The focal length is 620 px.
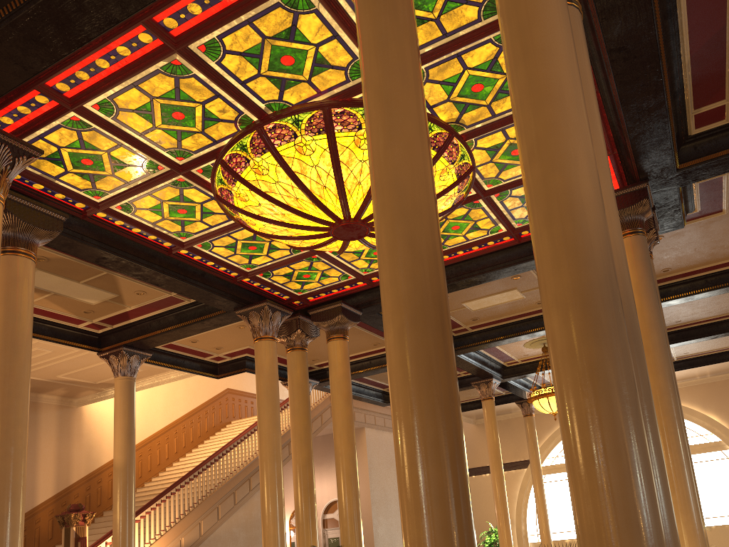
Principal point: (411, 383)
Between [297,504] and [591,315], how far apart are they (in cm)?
801

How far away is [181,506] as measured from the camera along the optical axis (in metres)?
13.3

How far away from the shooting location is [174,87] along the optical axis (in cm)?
539

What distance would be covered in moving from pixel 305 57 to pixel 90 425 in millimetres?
13635

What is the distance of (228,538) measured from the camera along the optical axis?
14.5 meters

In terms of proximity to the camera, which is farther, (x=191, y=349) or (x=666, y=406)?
(x=191, y=349)

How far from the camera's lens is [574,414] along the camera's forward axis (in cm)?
262

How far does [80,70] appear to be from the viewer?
16.7 feet

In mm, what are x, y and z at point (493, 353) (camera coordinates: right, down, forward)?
(1979, -753, 15441)

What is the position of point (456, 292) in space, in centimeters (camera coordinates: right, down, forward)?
(75, -163, 1103)

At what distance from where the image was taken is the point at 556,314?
273 centimetres

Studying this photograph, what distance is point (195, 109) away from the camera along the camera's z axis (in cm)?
569

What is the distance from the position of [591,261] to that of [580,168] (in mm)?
455

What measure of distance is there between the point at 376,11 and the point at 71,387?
13887mm

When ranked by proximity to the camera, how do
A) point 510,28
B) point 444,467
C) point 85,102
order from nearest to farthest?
point 444,467 < point 510,28 < point 85,102

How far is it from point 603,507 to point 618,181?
633cm

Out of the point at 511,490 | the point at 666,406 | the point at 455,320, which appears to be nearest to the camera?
the point at 666,406

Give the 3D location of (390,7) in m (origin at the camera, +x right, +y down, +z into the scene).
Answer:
(-0.16, -2.09, 3.44)

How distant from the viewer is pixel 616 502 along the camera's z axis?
2.48 m

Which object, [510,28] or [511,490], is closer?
[510,28]

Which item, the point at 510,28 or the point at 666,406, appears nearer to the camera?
the point at 510,28

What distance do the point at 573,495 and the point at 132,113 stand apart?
5.35 meters

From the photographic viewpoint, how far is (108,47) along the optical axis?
16.1ft
